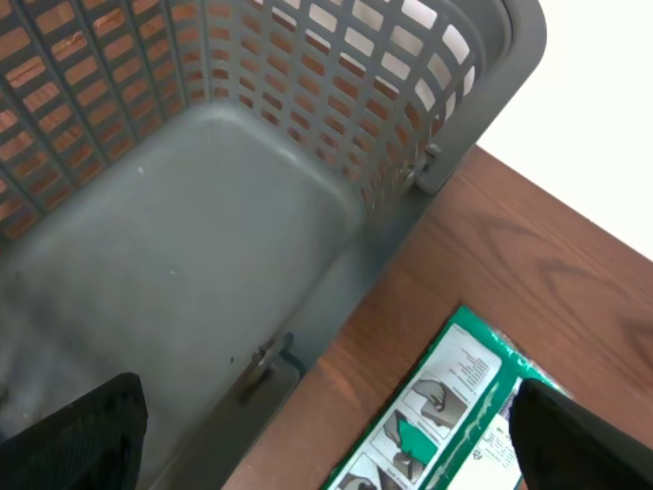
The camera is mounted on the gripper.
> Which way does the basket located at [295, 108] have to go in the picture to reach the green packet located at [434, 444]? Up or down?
down
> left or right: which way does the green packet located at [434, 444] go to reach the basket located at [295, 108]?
left
